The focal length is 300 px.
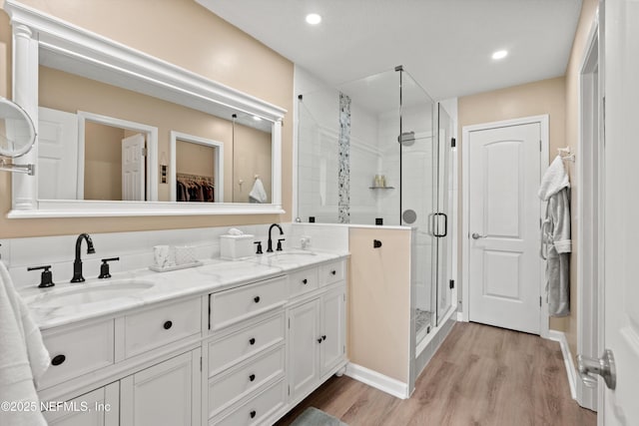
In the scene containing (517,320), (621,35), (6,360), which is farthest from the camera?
(517,320)

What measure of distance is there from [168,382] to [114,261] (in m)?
0.73

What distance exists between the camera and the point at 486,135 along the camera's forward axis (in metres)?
3.36

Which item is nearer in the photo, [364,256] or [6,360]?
[6,360]

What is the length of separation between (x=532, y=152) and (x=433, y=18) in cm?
186

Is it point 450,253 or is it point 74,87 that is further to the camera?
point 450,253

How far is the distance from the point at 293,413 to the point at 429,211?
1.98 meters

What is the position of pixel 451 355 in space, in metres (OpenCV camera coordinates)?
(1.15, 1.25, 2.64)

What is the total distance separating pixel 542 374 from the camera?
2.35 m

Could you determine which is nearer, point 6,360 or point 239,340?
point 6,360

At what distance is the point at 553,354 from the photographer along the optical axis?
2.69 metres

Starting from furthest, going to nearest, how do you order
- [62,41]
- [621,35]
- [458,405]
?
[458,405], [62,41], [621,35]

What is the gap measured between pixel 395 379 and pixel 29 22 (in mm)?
2794

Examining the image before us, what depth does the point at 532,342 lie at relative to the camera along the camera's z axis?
2924 millimetres

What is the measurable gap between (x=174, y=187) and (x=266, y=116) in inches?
38.5

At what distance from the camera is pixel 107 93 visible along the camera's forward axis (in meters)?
1.58

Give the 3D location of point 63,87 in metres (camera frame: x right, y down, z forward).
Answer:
(-1.22, -0.60, 1.44)

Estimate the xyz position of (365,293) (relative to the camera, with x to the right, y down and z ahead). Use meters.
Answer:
(0.35, 0.60, 2.26)

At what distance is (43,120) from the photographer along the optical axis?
1.38 metres

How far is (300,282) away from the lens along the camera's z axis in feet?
6.13

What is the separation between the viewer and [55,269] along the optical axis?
4.57 ft

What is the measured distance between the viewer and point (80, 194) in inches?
58.2

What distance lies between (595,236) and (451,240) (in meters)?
1.67
